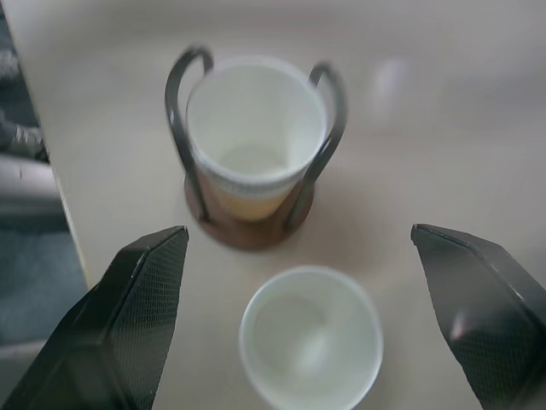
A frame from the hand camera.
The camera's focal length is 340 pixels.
**Which lies at the greater depth: the surface at <34, 253> or the surface at <304, 356>?**
The surface at <34, 253>, it's more distant.

**Depth estimate for the surface at <163, 348>, please.**
80 millimetres from the camera.

**So how far away from us is the surface at <362, 217> in this picture?**
Depth: 278 millimetres.

**Distance of the surface at <159, 189> from the lens?**
It's about 270 millimetres away.

**Could you estimate how far the surface at <322, 309> is from the camera?**
It's roughly 243 millimetres from the lens.

**Find the distance between the surface at <159, 189> and the surface at <362, 217>.**
Around 166 millimetres.

